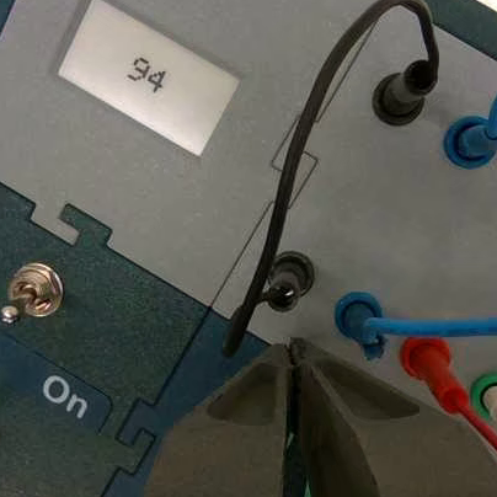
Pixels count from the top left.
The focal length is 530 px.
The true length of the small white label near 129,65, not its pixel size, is 0.05 m.
